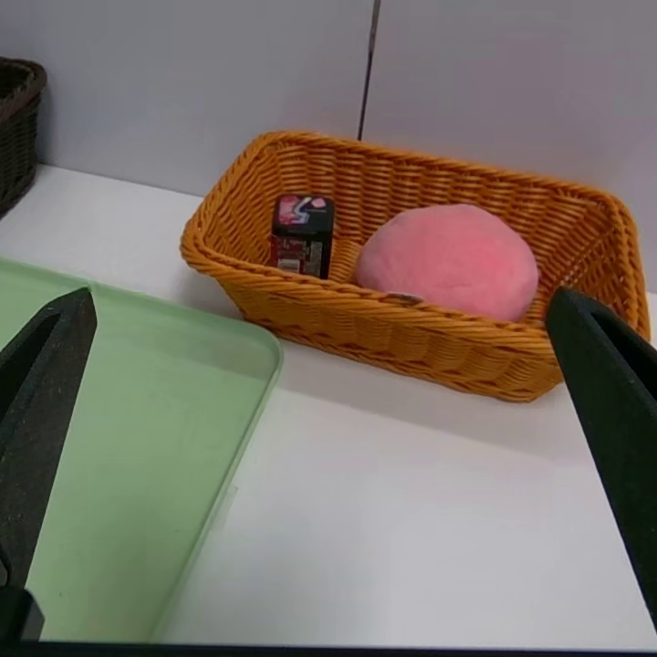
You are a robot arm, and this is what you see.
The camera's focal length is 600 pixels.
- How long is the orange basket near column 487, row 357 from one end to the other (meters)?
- 0.289 meters
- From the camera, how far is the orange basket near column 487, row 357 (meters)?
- 0.363 meters
